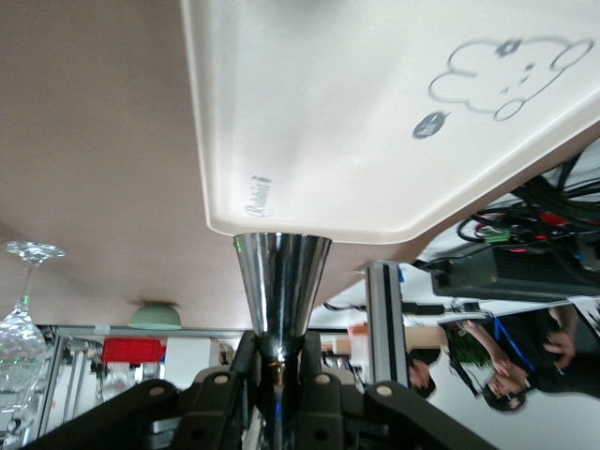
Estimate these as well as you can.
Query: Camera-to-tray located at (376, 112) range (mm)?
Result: 216 millimeters
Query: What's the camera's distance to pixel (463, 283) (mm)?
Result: 491 millimeters
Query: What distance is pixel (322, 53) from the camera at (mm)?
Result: 173 millimeters
